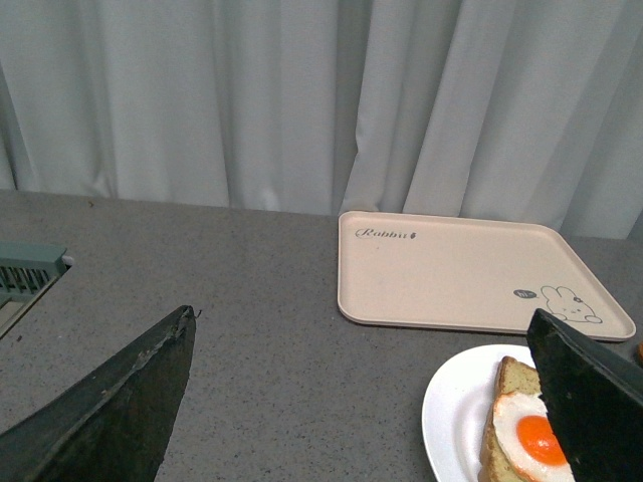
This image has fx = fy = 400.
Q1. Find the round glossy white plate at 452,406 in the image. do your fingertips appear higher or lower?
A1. higher

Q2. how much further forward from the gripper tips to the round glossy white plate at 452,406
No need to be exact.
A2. 17 centimetres

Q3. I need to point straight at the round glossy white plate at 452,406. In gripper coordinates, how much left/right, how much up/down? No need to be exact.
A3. right 12 centimetres, down 25 centimetres

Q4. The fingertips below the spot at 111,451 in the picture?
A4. no

